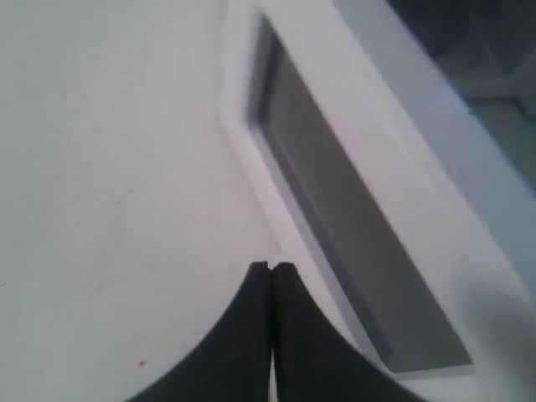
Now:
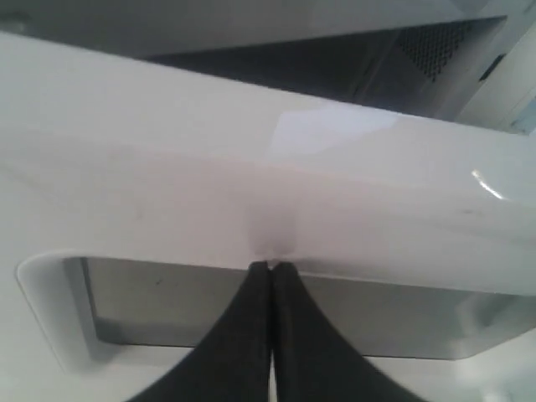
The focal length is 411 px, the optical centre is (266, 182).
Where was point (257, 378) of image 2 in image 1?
on the gripper
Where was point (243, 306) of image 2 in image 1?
on the gripper
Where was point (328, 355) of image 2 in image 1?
on the gripper
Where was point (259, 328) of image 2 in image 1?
on the gripper
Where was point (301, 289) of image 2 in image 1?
on the gripper
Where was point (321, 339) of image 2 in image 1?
on the gripper
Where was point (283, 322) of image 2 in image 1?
on the gripper
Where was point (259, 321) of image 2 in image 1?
on the gripper
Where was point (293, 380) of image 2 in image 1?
on the gripper
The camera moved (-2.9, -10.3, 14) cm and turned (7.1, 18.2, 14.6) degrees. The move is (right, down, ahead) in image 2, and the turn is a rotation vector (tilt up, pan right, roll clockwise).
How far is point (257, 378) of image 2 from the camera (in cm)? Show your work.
Match in image 1: it moves with the camera, so can't triangulate
Depth by eye ≈ 6.5 cm
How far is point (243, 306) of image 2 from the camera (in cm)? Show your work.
Match in image 1: it moves with the camera, so can't triangulate
Depth by eye ≈ 9.0 cm
